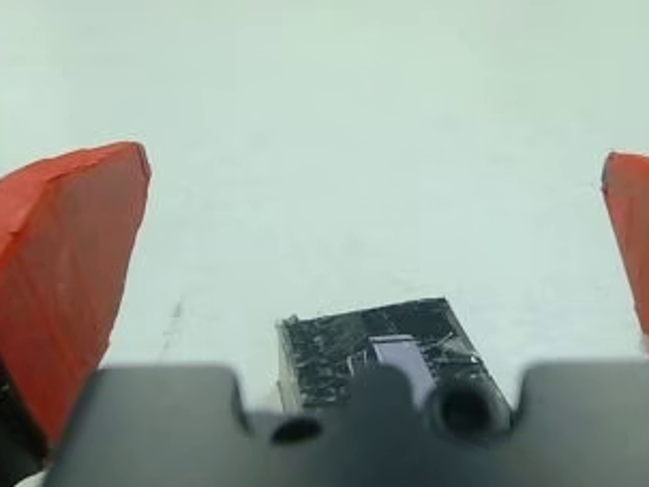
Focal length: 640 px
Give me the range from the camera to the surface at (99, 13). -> 52.6 centimetres.
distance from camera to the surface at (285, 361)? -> 19.4 centimetres.
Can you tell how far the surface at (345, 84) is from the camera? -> 42.0 centimetres.
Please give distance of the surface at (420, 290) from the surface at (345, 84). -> 21.0 centimetres.
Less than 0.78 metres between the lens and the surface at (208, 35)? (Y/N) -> Y.
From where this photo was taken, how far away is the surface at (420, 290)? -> 25.2 centimetres.
